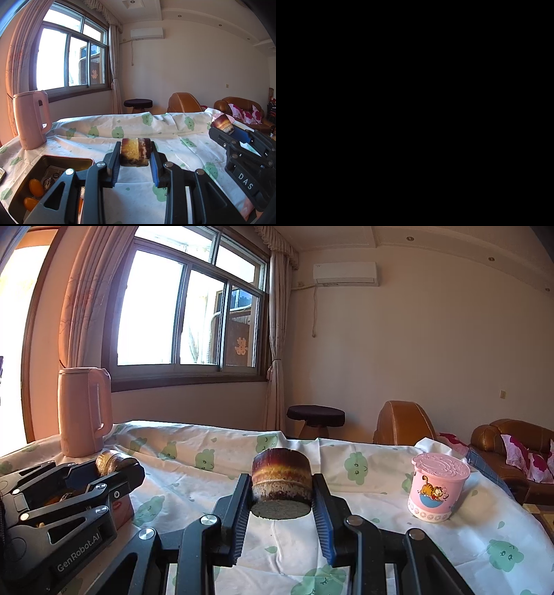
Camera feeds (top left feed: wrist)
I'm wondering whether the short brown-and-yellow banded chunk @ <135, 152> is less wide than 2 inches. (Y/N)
Y
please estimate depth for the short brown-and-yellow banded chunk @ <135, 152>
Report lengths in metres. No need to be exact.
around 0.10 metres
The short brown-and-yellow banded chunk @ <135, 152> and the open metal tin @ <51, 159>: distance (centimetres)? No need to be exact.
around 23 centimetres
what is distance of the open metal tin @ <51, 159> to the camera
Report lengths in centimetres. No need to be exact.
around 18 centimetres
